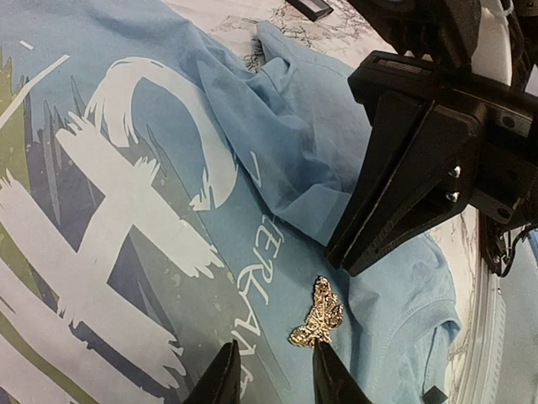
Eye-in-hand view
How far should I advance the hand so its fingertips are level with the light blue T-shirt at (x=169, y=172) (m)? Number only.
0.065

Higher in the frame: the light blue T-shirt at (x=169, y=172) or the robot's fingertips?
The light blue T-shirt at (x=169, y=172)

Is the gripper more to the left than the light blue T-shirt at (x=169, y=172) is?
No

